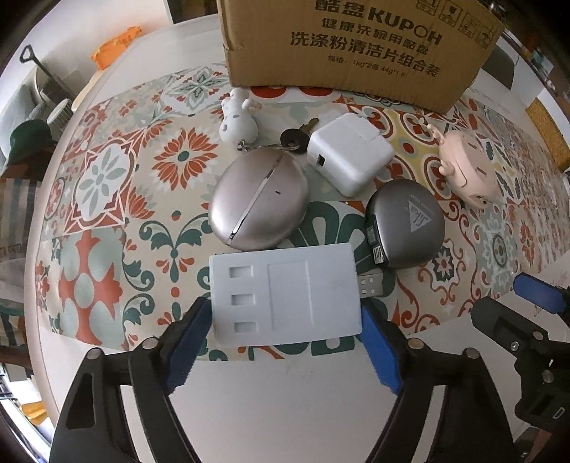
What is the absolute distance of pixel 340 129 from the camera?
0.118 m

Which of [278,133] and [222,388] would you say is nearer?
[222,388]

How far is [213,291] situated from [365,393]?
11.1 cm

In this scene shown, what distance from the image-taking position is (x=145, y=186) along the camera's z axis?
0.137 metres

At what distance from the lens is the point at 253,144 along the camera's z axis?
0.143 meters

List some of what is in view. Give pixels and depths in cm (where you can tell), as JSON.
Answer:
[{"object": "white charger block", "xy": [347, 152], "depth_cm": 11.4}, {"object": "white figurine keyring", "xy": [236, 123]}, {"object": "silver oval case", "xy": [258, 199], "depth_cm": 10.4}, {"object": "white USB hub", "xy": [285, 295], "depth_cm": 10.4}, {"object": "dark grey round case", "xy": [406, 222], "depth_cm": 10.4}]

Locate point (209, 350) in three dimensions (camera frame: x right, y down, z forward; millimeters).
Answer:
(-43, 63, 111)

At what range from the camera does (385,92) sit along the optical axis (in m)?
0.153

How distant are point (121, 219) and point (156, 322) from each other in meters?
0.081

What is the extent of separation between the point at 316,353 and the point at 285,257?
58 mm

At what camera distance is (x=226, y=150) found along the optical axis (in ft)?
0.476

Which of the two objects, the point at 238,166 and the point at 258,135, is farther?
the point at 258,135

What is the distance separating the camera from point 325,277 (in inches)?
4.18

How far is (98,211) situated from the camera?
132 millimetres

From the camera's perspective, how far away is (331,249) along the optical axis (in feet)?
0.360

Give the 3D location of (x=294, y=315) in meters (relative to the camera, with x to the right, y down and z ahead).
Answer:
(0.005, 0.035, 0.102)

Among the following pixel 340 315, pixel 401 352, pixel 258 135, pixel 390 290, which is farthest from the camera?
pixel 258 135

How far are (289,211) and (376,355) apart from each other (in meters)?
0.079
